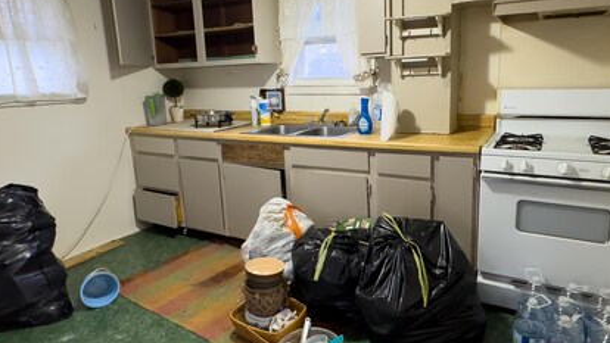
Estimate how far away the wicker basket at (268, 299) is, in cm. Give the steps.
Endpoints: (243, 298), (287, 298)
True size: about 21.1 cm
Apparent size = 287 - 243 = 44 px
Focal length: about 430 px
Depth = focal length * true size / apparent size = 430 * 21.1 / 44 = 206.2 cm
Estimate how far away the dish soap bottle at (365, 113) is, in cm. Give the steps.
Endpoints: (365, 96), (365, 134)
True size: about 24.9 cm
Apparent size = 134 - 96 = 38 px
Depth = focal length * true size / apparent size = 430 * 24.9 / 38 = 281.8 cm
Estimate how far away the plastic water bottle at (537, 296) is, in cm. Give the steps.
Endpoints: (535, 274), (535, 322)
True size: about 23.0 cm
Apparent size = 322 - 274 = 48 px
Depth = focal length * true size / apparent size = 430 * 23.0 / 48 = 206.0 cm
